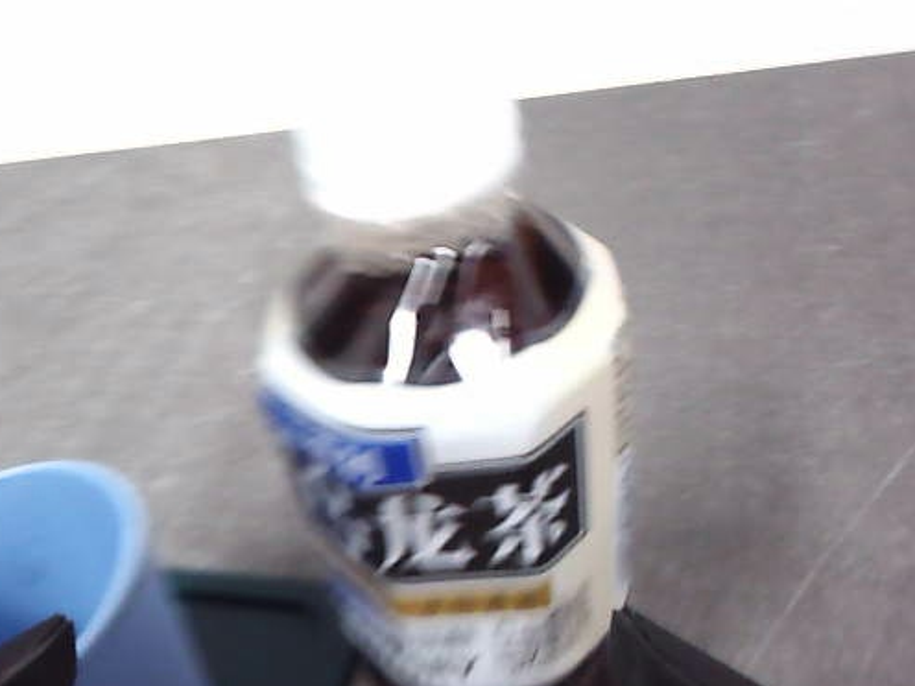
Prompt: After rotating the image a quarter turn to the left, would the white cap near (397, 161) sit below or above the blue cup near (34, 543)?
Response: Above.

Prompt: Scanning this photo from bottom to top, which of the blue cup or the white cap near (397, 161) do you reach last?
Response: The white cap.

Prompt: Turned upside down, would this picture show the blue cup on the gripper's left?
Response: No.

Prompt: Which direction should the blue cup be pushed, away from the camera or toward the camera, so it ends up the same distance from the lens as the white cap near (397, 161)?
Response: Toward the camera.

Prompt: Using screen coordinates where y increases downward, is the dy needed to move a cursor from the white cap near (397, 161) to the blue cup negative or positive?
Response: Positive.

